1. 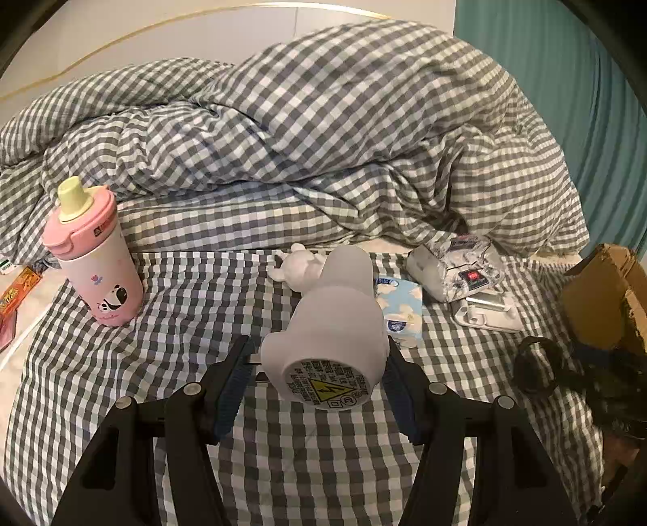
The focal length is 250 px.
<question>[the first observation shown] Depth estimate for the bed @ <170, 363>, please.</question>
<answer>19.3 centimetres.</answer>
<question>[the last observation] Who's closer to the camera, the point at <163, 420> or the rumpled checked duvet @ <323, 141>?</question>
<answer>The point at <163, 420>.</answer>
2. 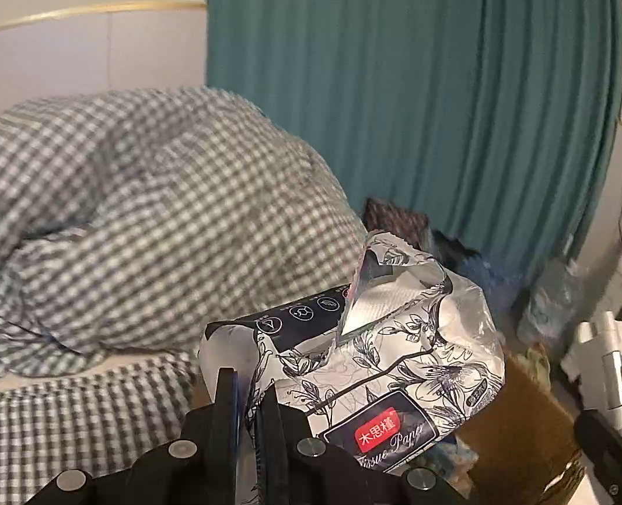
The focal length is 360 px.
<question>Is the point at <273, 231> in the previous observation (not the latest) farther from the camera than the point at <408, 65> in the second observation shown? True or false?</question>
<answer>False.</answer>
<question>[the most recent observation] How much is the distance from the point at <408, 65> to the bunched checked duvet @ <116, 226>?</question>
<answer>174.7 centimetres.</answer>
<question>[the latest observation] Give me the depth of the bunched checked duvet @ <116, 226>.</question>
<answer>37.4 centimetres.</answer>
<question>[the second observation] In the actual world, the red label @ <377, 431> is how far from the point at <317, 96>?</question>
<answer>156.4 centimetres.</answer>
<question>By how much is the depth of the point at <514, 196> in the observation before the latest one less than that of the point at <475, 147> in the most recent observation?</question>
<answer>177.8 centimetres.</answer>
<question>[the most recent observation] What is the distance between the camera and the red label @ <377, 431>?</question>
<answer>11.0 centimetres.</answer>
